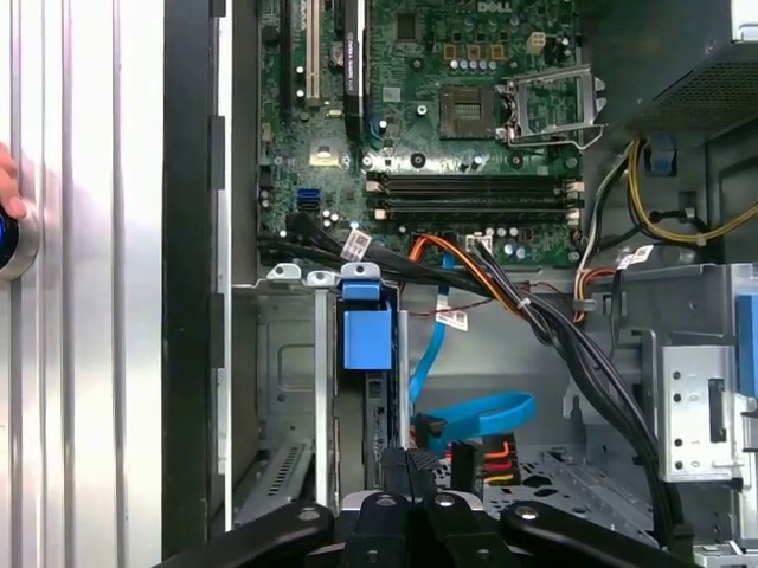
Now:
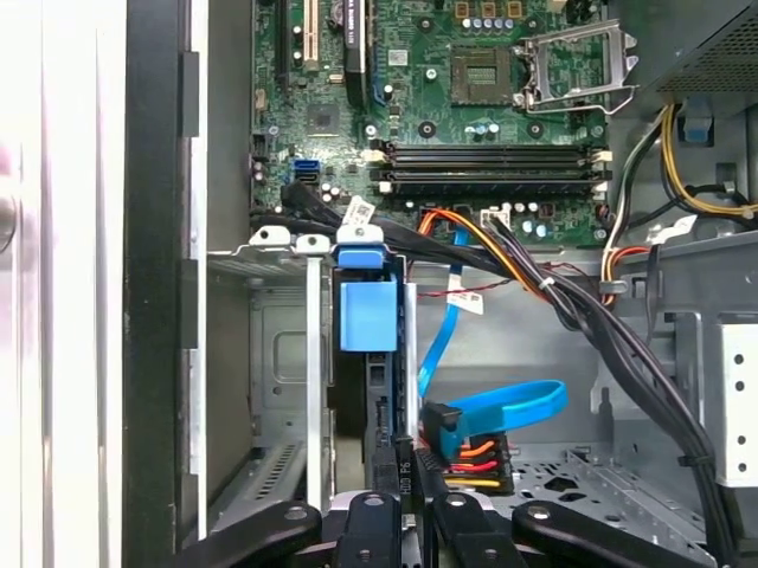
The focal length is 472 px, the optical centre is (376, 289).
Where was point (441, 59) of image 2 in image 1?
[430, 96]
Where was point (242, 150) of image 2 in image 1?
[250, 180]
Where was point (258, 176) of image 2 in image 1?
[265, 204]
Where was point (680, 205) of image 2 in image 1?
[643, 231]
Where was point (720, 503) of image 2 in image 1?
[665, 496]
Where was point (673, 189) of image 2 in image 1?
[638, 217]
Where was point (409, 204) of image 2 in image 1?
[401, 229]
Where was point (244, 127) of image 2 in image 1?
[251, 158]
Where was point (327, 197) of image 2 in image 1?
[327, 222]
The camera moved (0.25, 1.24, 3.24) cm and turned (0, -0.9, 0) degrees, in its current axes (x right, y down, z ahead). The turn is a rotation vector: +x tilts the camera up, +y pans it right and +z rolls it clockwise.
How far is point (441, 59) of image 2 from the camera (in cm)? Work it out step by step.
In image 1: (430, 96)
Lens distortion: small
Corrected for the turn = (430, 96) rotated by (0, 0.9, 0) degrees = (438, 96)
Shift in y = 96 − 59 = 37 px
Pixels from centre = 96 − 289 = -193 px
Depth = (focal length × move down − pixels from centre × move ahead) ÷ shift = (472 × 1.24 − (-193) × 3.24) ÷ 37 = (585.28 − (-625.32)) ÷ 37 = 1210.6 ÷ 37 = 32.7 cm
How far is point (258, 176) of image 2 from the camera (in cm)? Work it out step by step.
In image 1: (265, 204)
Lens distortion: small
Corrected for the turn = (265, 204) rotated by (0, 0.9, 0) degrees = (273, 204)
Shift in y = 204 − 176 = 28 px
Pixels from centre = 204 − 289 = -85 px
Depth = (focal length × move down − pixels from centre × move ahead) ÷ shift = (472 × 1.24 − (-85) × 3.24) ÷ 28 = (585.28 − (-275.4)) ÷ 28 = 860.68 ÷ 28 = 30.7 cm
